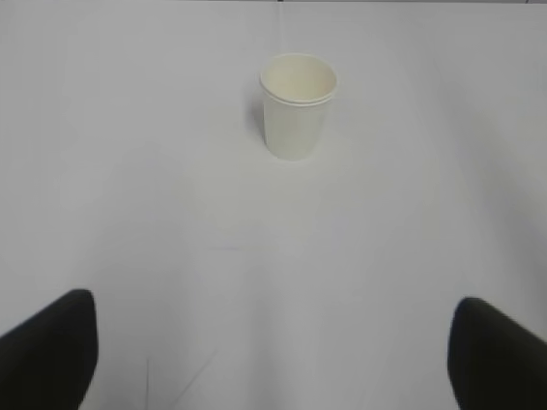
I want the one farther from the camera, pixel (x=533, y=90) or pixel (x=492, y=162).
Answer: pixel (x=533, y=90)
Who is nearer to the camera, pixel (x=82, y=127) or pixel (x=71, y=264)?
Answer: pixel (x=71, y=264)
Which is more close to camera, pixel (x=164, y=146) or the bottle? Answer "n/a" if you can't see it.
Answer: n/a
